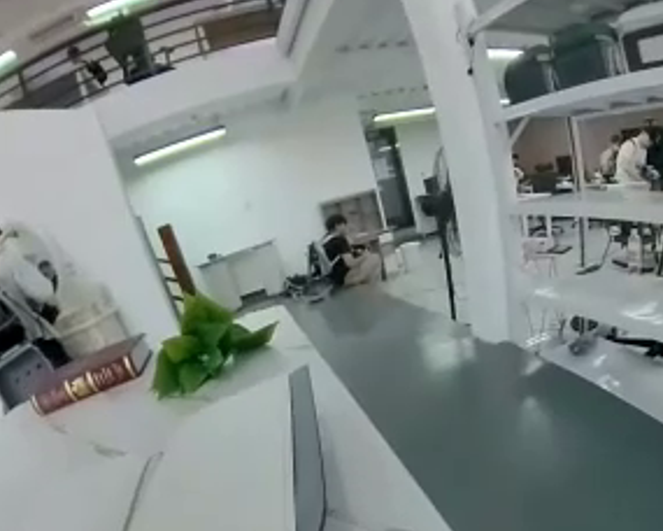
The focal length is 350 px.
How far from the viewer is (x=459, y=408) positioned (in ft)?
4.668

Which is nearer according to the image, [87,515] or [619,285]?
[87,515]

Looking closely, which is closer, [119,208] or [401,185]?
[119,208]

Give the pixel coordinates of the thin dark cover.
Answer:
(305, 445)

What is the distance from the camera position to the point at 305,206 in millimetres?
5031

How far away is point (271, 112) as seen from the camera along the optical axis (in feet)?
15.810

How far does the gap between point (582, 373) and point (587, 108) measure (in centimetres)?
127.0

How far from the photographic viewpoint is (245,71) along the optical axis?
3.713m

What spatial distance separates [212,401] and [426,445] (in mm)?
1131

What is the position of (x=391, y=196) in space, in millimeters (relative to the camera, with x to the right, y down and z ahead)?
(909, -1053, 5516)

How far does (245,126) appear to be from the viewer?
4.738 meters

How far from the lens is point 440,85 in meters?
1.747

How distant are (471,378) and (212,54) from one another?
13.257 feet

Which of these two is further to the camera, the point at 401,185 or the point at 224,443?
the point at 401,185

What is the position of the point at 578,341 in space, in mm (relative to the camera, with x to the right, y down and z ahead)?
(1443, 353, 1822)

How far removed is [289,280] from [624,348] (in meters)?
3.839

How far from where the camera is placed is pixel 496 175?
67.03 inches

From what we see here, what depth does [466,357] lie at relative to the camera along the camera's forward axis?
1880mm
